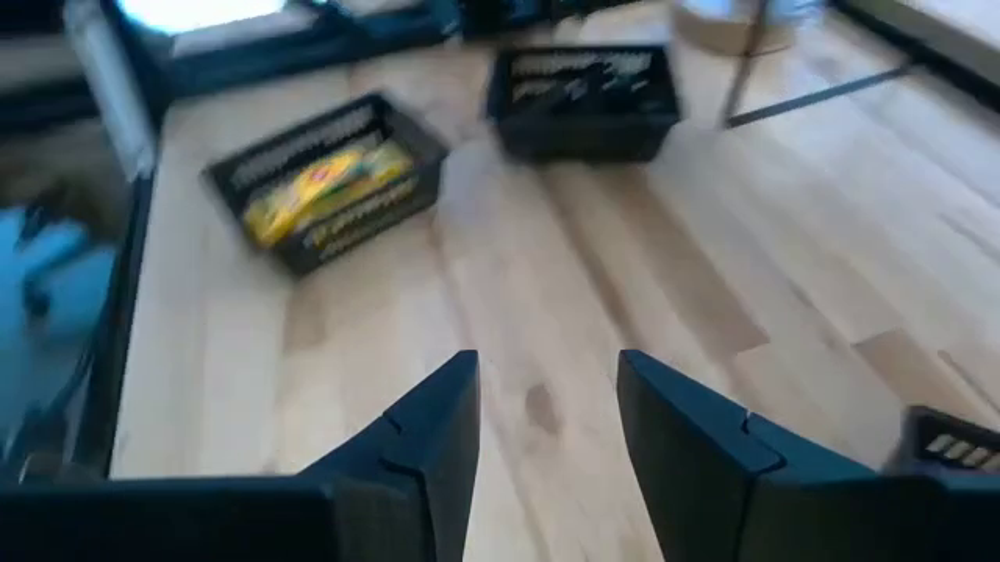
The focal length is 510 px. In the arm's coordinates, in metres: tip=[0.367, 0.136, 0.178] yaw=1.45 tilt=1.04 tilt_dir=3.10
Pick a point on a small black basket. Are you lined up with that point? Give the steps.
Small black basket: at (946, 444)
Where the gripper would land if it went straight down: (582, 549)
Offset right in the picture: about 0.173 m
Offset up in the picture: about 0.034 m
Picture right, in the arm's axes = (cos(yaw), sin(yaw)) = (cos(1.45), sin(1.45)) = (0.121, 0.993)
Picture up, in the arm's axes = (-sin(yaw), cos(yaw)) = (-0.993, 0.121)
Move = offset right * picture right + offset up * picture up = 0.173 * (0.121, 0.993) + 0.034 * (-0.993, 0.121) = (-0.013, 0.176) m
New position = tip + move = (0.367, 0.136) + (-0.013, 0.176) = (0.354, 0.312) m
Distance to move = sqrt((-0.013)^2 + 0.176^2) = 0.176 m
Lined up (within 0.02 m)? 0.176 >= 0.02, so no
